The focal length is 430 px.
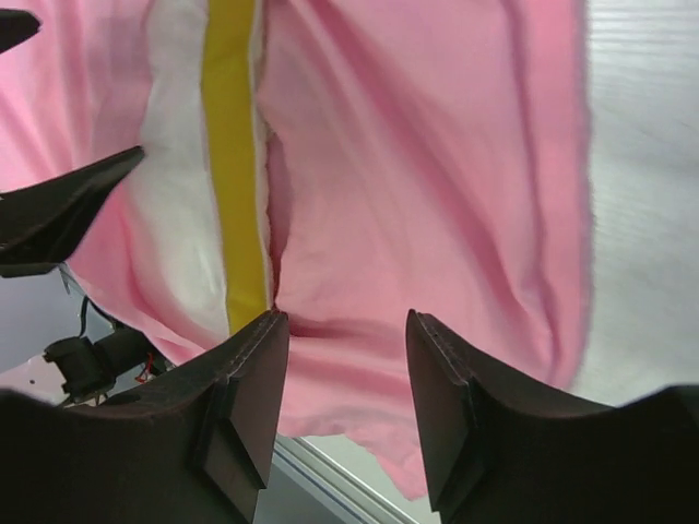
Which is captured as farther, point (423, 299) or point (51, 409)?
point (423, 299)

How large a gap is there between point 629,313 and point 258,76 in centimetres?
27.2

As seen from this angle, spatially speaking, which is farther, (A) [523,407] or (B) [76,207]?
(B) [76,207]

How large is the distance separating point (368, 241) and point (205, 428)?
0.248m

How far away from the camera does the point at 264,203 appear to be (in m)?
0.341

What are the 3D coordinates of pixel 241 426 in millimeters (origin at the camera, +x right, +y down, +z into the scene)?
(-22, 34, 88)

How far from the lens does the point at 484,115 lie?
217 millimetres

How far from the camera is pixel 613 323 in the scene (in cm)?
22.8

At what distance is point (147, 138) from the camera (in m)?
0.298

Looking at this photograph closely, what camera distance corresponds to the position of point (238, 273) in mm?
341

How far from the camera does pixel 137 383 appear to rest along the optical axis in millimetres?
664

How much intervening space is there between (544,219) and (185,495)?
215mm

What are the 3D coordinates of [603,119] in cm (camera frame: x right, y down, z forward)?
(11.8, -6.5, 19.7)

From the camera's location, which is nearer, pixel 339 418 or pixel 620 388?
pixel 620 388

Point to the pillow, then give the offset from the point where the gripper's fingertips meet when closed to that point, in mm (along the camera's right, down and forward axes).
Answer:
(181, 198), offset (-118, -64, 165)

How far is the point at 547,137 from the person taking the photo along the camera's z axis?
207mm

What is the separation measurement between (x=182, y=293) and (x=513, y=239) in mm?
252

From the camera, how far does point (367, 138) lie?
0.895ft
